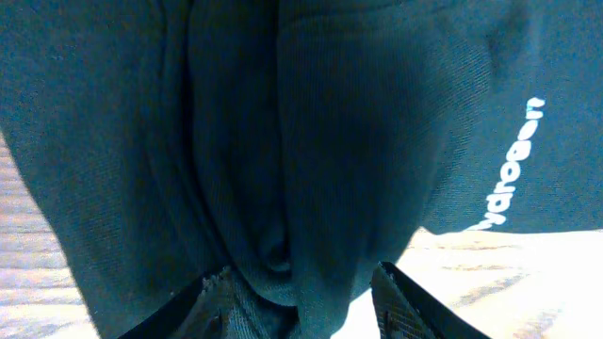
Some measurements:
Input: Are the gripper and the garment seen at <246, 135> aligned to within 3 centimeters? True or false?
Output: False.
Input: Approach-axis distance from fingertips to the garment seen at <246, 135>, please.
Output: Approx. 3.0 centimeters.
